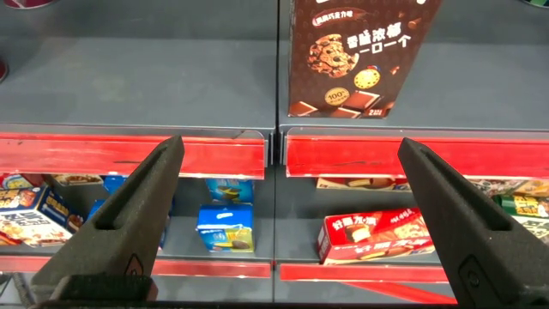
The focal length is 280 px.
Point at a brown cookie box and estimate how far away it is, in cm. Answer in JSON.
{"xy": [378, 28], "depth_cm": 18.3}
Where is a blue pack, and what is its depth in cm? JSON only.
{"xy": [226, 221], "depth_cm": 49.9}
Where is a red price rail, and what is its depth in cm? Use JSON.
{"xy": [328, 153], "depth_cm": 25.1}
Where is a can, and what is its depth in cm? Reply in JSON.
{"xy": [519, 205], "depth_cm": 47.0}
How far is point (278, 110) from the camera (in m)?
0.27
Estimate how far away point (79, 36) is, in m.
0.34
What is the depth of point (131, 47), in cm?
32.3
